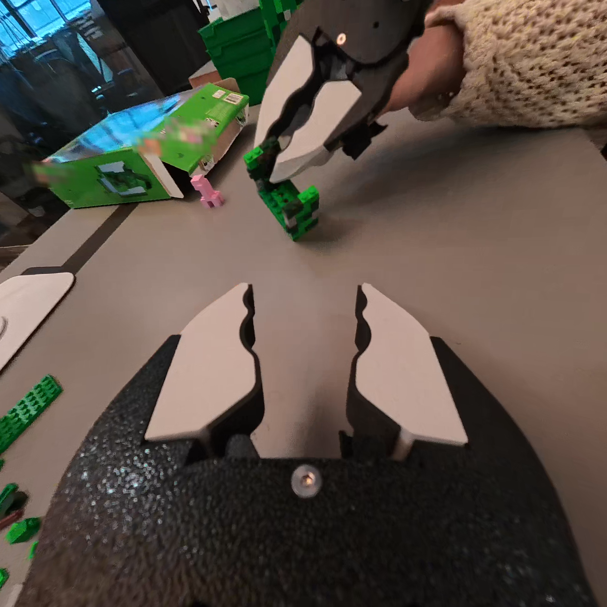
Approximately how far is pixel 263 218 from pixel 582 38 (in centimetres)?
29.1

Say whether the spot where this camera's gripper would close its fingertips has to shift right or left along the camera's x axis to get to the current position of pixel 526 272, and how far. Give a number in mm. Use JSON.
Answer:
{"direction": "right", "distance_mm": 152}

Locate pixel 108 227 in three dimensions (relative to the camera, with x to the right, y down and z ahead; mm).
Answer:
(-304, -118, 397)

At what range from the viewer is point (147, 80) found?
2958 millimetres

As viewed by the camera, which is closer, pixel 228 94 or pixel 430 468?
pixel 430 468

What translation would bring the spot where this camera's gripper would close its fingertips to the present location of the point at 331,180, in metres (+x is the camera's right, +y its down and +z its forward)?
(0.033, -0.139, 0.161)

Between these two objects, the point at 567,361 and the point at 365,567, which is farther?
the point at 567,361

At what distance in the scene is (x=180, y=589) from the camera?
3.7 centimetres

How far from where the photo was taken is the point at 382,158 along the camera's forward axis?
303 mm

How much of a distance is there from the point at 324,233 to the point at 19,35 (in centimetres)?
519.1

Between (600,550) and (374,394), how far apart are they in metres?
0.125

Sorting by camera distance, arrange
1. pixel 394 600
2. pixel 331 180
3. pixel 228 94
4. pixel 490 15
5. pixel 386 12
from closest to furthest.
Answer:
pixel 394 600
pixel 386 12
pixel 490 15
pixel 331 180
pixel 228 94

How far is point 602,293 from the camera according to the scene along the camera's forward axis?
15.4 cm

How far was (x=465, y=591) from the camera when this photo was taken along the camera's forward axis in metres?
0.038

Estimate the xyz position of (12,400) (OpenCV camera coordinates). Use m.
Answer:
(-0.271, 0.090, 0.237)

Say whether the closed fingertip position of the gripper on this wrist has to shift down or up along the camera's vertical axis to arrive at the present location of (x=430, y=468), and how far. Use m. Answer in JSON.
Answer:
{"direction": "down", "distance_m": 0.045}

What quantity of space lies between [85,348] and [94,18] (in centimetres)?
457.5

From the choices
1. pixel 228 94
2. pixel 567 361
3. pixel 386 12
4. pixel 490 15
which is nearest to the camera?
pixel 567 361

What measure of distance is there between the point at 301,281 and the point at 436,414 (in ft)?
0.563

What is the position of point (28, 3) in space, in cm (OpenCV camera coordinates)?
(-326.7, -355.6, 302.3)

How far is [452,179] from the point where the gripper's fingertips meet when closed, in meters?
0.211

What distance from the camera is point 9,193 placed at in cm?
222.5

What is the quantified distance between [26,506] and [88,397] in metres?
0.073

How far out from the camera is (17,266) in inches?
15.89

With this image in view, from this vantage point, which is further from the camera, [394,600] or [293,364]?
[293,364]

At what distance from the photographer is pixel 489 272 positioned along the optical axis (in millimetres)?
182

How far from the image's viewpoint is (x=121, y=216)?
0.408 meters
